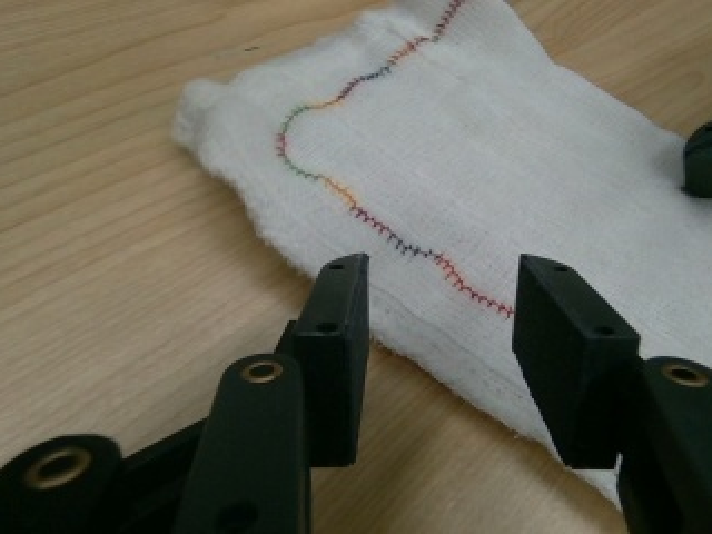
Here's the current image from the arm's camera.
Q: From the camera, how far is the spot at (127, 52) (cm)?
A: 16.9 centimeters.
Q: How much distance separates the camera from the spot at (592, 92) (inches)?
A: 7.5 inches.
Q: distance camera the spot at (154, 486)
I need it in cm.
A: 6.5 centimeters.
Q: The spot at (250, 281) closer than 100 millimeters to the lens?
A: No.
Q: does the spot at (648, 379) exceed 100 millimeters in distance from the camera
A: No.
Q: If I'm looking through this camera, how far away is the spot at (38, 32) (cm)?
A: 16.8 centimeters.
